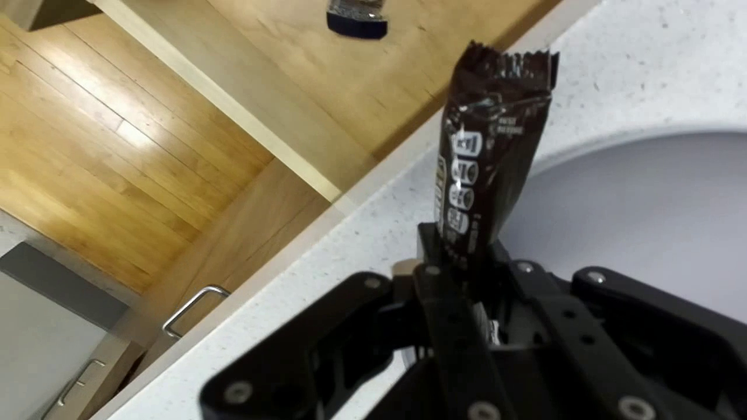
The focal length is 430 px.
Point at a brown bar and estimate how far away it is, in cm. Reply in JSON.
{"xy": [496, 146], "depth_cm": 11.5}
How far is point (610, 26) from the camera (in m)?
0.175
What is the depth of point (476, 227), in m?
0.132
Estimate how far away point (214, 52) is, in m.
0.288
